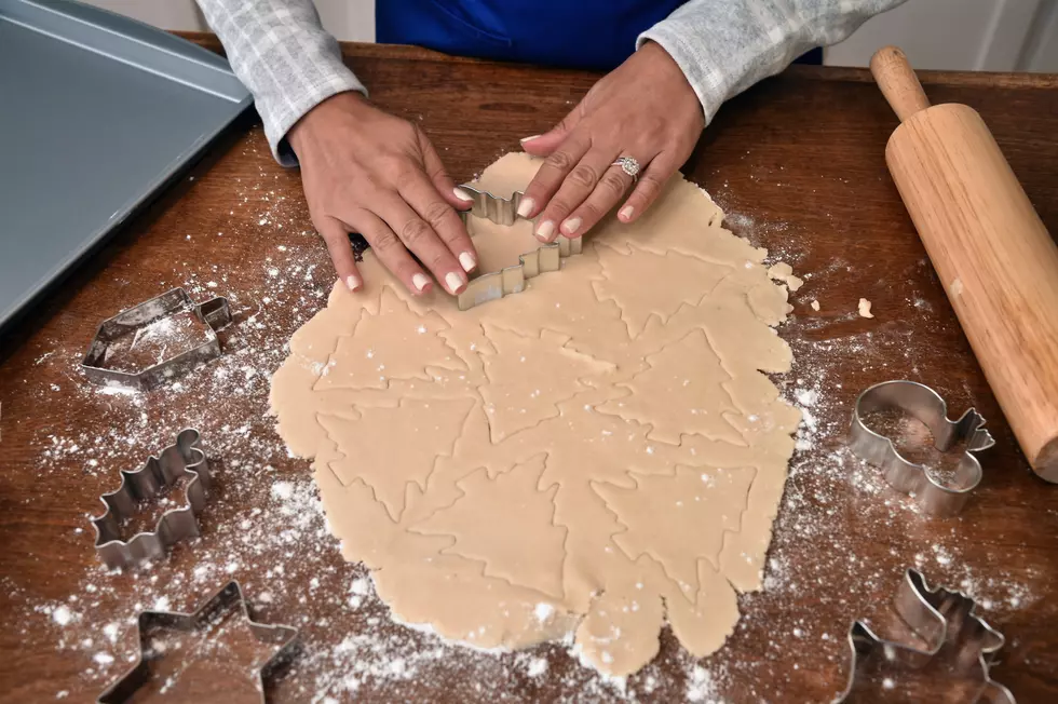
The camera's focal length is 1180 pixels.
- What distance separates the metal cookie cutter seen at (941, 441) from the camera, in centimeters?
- Maybe 72.8 cm.
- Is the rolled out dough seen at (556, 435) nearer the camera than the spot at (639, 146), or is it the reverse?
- I'd say the rolled out dough seen at (556, 435).
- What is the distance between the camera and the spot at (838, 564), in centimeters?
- About 67.5 cm from the camera.
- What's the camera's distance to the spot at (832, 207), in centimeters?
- Maybe 86.4 cm.
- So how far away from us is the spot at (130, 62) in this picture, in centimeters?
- The camera is 97.5 cm from the spot at (130, 62).
